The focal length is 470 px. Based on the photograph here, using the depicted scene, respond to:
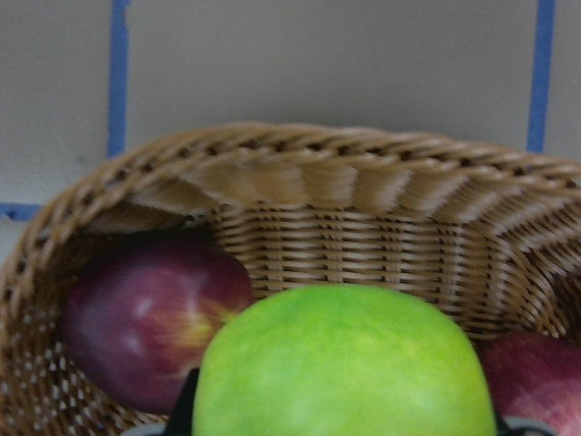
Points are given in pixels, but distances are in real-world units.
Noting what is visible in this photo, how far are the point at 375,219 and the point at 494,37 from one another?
0.12m

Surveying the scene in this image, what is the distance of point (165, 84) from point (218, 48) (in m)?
0.04

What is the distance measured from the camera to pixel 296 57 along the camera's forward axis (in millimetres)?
262

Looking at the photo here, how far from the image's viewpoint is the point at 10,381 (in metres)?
0.21

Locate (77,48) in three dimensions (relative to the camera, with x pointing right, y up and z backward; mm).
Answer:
(-117, 93, -259)

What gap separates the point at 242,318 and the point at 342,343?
0.04 m

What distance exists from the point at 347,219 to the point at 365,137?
70 millimetres

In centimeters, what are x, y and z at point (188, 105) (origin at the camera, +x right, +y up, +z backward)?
(-5.7, 6.3, -26.3)

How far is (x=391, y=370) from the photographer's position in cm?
13.2

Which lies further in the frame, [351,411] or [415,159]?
[415,159]

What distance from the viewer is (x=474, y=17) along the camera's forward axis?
263 mm

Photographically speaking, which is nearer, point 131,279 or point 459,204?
point 131,279

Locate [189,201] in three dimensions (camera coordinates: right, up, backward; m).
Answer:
(-0.049, 0.008, -0.232)

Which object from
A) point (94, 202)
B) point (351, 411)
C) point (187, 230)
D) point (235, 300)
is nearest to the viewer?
point (351, 411)

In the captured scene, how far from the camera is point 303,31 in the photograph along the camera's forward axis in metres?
0.26

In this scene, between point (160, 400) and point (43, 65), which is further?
point (43, 65)

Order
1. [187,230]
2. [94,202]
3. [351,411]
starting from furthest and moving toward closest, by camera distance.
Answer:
[187,230] > [94,202] > [351,411]

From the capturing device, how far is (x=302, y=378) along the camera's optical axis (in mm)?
132

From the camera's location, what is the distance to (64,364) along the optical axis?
23.5 cm

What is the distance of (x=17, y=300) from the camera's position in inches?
7.72

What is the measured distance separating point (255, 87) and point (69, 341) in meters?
0.16

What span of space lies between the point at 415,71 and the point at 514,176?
9.4 cm

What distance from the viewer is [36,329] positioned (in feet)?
0.70
